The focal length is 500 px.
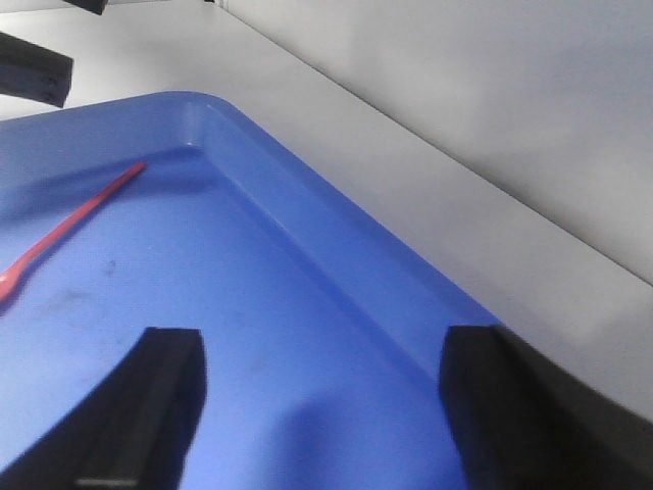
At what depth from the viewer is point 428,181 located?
36.1cm

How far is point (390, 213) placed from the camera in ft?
1.061

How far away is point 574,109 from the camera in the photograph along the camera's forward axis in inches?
11.78

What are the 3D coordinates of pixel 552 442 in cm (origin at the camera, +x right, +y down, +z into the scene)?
(3.1, 3.0, 7.1)

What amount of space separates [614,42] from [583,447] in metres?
0.272

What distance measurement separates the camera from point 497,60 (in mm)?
331

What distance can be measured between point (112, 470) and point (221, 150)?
266 mm

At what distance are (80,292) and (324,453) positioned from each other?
13.1 centimetres

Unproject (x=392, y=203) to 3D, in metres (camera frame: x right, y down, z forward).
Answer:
(0.044, -0.016, 0.333)

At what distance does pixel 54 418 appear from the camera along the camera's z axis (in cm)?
18.6

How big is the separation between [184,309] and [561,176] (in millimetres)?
239

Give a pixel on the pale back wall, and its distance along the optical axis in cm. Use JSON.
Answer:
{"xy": [490, 91], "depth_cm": 34.1}

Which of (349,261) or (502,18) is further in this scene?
(502,18)

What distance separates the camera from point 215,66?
472mm

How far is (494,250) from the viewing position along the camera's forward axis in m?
0.309

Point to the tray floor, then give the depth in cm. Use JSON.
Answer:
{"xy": [112, 265], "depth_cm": 24.6}

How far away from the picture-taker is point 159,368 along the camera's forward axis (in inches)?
3.57

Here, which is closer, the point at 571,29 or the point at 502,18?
the point at 571,29
